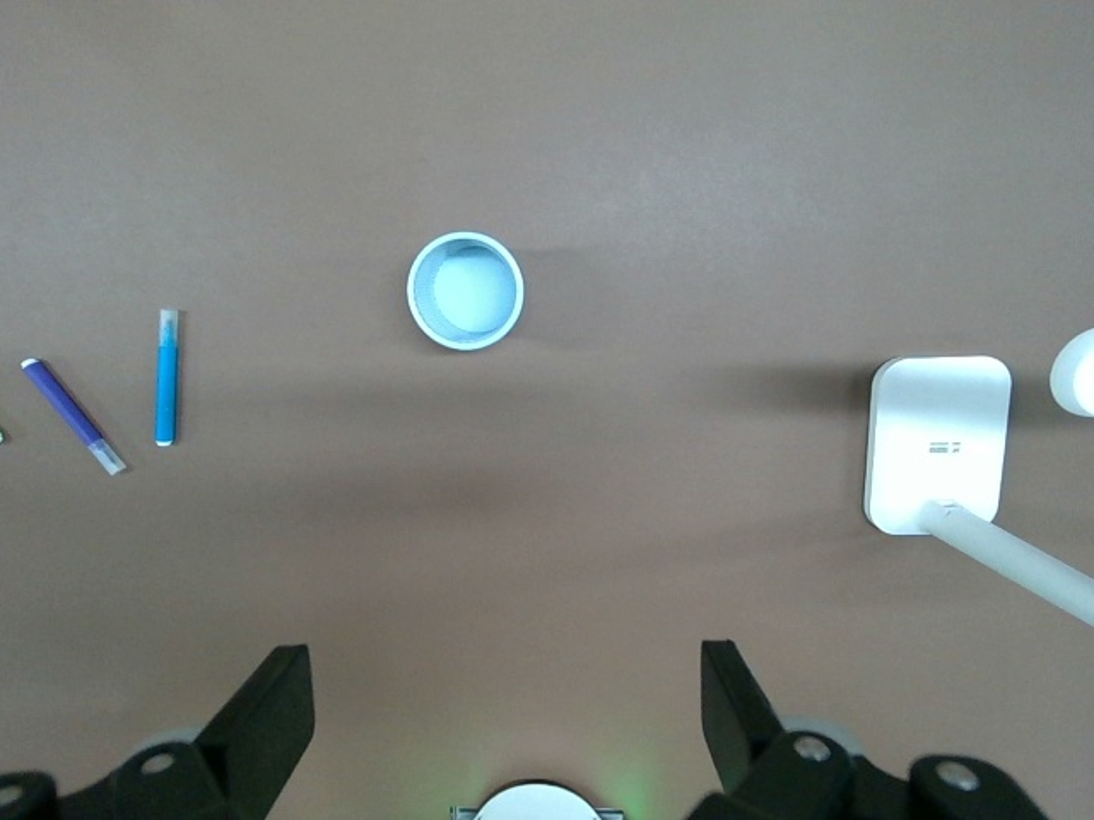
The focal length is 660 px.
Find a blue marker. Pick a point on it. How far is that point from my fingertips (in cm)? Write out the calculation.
Where the fingertips would meet: pixel (507, 653), depth ≈ 16.4 cm
Blue marker: pixel (36, 368), depth ≈ 62.1 cm
Ahead = object depth − fingertip depth = 62.1 − 16.4 = 45.7 cm
Right of the fingertips ≈ -47.7 cm
Down from the fingertips ≈ -10.2 cm
Straight-line distance = √(ahead² + right² + down²) = √(45.7² + (-47.7)² + (-10.2)²) = 66.8 cm
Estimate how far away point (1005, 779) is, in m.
0.095
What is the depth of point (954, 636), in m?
0.657
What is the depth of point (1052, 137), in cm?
56.4
